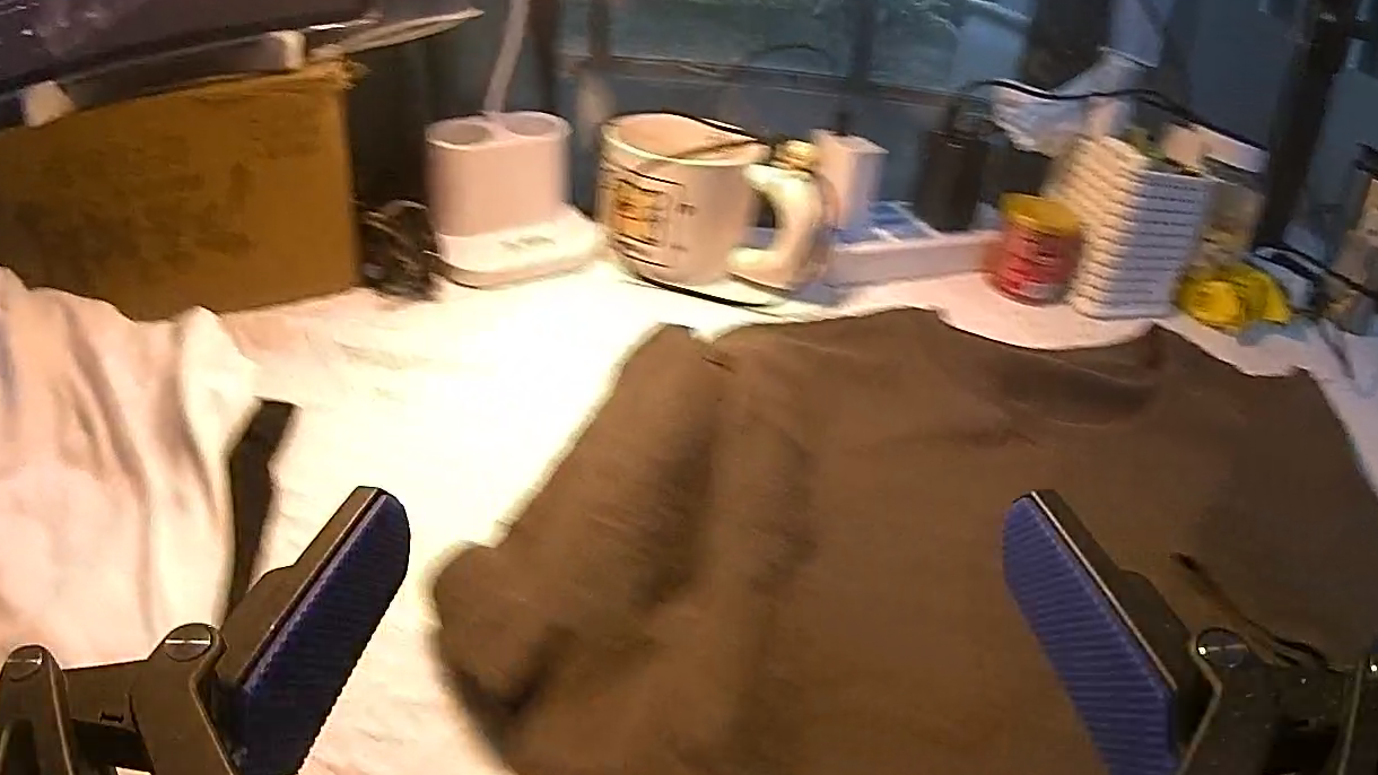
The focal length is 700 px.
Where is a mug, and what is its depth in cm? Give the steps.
Location: (685, 183)
Opposite edges: (599, 193), (823, 211)
Apparent size = √((823 - 599)² + (211 - 193)²) = 225 px
Physical size ≈ 13.3 cm
Depth = focal length × physical size / apparent size = 700 × 13.3 / 225 = 41.4 cm
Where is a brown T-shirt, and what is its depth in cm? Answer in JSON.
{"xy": [803, 750], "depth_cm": 17.4}
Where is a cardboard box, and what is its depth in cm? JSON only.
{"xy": [207, 194], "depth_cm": 28.1}
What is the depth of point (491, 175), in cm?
40.0
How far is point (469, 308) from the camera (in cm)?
36.0
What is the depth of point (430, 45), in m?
0.391
